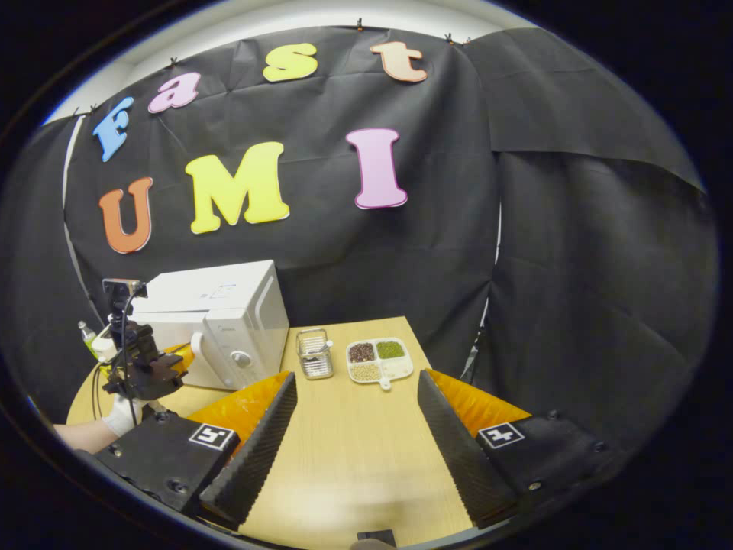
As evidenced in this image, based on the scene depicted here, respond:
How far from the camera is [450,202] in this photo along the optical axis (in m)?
0.800

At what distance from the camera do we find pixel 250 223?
0.737m

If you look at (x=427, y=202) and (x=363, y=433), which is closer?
(x=363, y=433)

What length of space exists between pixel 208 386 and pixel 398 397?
459mm

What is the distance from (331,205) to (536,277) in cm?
73.5

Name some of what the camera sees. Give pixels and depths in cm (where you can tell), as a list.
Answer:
- food tray [380, 360]: 57.2 cm
- small metal basket [313, 353]

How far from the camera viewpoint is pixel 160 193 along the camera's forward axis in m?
0.577

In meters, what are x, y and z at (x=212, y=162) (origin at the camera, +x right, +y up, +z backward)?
(-0.514, 0.444, -0.632)

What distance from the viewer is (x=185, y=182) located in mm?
624

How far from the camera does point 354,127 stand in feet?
2.210

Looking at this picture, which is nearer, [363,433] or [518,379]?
[363,433]

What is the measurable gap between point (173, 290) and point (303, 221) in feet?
1.538

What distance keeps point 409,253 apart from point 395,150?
0.404m

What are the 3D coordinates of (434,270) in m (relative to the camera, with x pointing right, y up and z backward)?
(0.252, 0.018, -0.890)

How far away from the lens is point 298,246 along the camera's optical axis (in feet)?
2.588

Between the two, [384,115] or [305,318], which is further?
[305,318]

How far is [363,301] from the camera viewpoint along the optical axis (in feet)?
2.928

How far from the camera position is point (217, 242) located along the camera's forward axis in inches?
28.84
